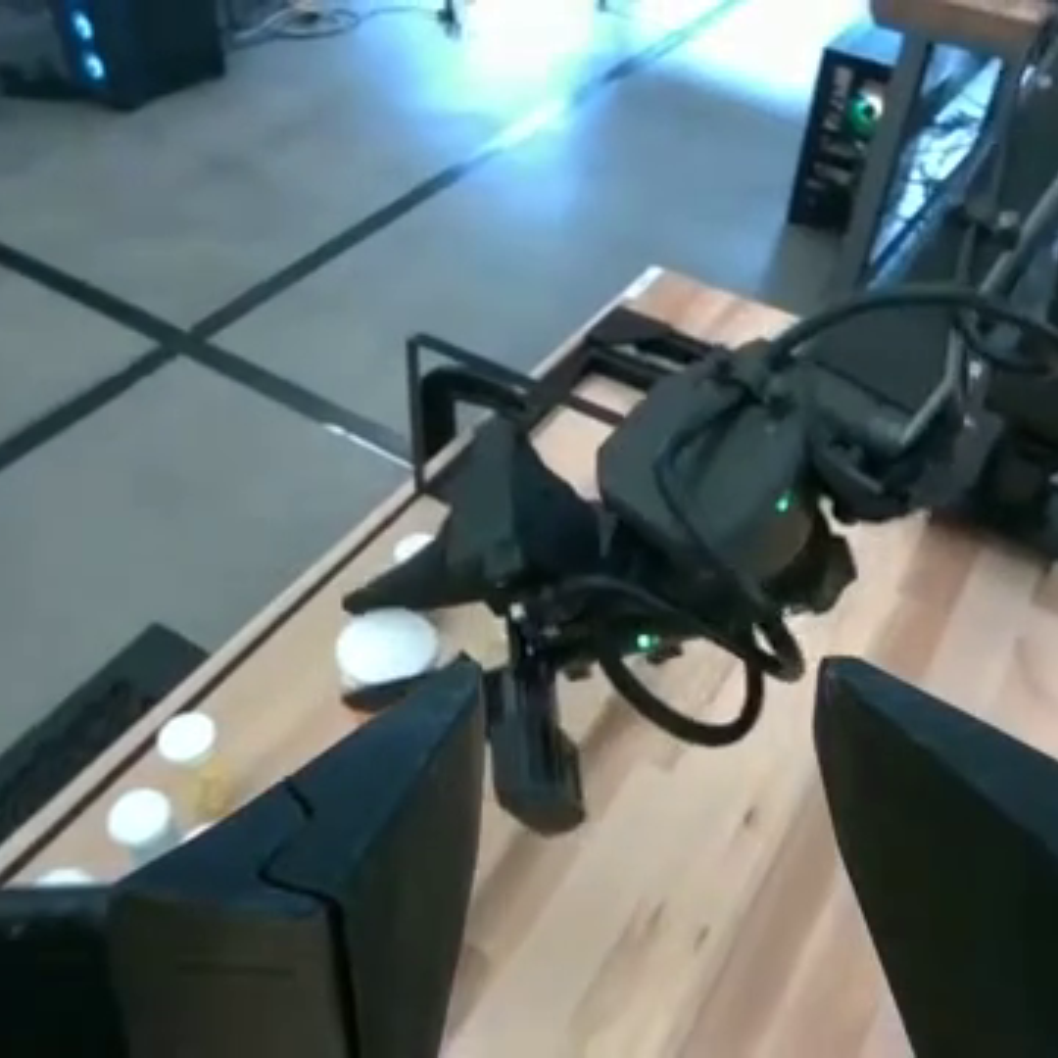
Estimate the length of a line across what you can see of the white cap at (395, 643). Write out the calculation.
Actual span ≈ 4.6 cm
Edge pixels: (336, 655), (437, 635)
Span in pixels = √((437 - 336)² + (655 - 635)²) = 103 px
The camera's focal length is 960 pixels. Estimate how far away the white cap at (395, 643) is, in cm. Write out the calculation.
Distance from the camera = focal length · actual span / span in pixels = 960 · 4.6 / 103 = 42.9 cm
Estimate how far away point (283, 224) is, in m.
2.644
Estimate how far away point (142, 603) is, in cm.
169.7
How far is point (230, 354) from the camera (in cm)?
222.0
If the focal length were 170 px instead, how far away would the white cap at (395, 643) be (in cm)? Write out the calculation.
Distance from the camera = focal length · actual span / span in pixels = 170 · 4.6 / 103 = 7.6 cm
